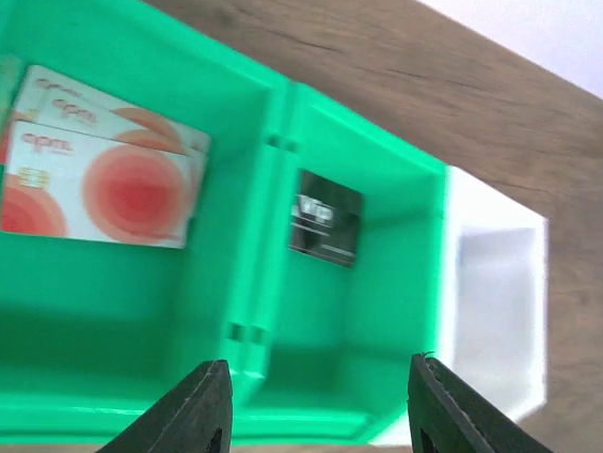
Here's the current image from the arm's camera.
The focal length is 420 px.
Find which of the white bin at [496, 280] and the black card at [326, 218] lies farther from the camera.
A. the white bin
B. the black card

A

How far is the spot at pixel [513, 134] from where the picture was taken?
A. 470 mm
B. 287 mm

A

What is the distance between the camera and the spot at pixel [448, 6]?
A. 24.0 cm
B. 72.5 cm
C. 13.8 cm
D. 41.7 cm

D

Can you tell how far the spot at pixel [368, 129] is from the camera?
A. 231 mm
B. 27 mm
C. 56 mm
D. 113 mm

A

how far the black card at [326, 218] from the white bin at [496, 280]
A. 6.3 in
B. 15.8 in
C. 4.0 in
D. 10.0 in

A

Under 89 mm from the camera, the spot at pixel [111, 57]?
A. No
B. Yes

A

